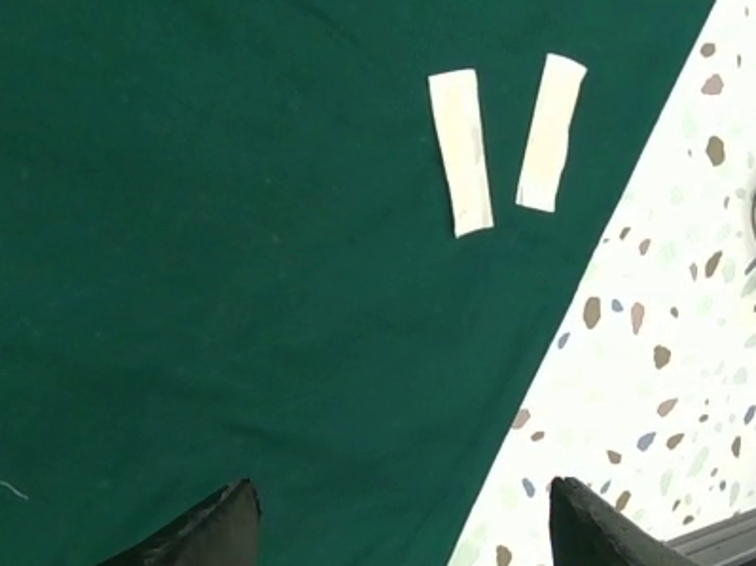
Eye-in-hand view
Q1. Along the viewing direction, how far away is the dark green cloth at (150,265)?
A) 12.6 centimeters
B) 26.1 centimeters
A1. B)

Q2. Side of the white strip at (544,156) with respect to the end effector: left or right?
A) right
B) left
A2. A)

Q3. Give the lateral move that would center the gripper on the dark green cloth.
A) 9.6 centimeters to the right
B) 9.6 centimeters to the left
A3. B)

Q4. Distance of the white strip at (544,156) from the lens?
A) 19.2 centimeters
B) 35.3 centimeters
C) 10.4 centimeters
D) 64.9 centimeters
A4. B)

